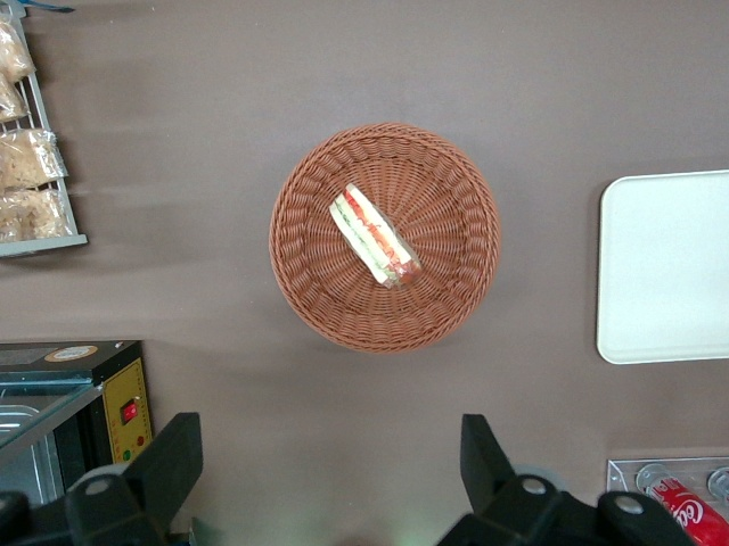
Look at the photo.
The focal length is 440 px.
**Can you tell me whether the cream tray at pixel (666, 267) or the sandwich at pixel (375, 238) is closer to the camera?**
the sandwich

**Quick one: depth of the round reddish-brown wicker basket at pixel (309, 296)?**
59.8 centimeters

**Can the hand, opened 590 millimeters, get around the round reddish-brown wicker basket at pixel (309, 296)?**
yes

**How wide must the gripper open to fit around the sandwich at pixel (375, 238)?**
5.2 centimeters

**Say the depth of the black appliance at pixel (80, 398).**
50.9 centimeters

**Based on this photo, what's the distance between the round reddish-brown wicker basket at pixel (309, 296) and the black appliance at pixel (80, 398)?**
29.3 centimeters

